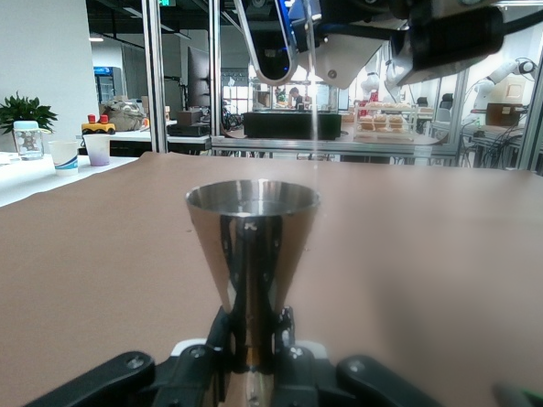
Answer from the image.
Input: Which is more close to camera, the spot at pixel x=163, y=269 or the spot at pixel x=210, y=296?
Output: The spot at pixel x=210, y=296
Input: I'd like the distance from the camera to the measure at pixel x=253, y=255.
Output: About 100 millimetres
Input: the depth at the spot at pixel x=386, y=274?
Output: About 409 millimetres
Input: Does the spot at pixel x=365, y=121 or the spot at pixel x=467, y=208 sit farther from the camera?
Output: The spot at pixel x=365, y=121
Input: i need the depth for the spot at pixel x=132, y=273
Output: About 403 millimetres
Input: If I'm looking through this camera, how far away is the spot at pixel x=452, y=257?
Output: About 456 millimetres
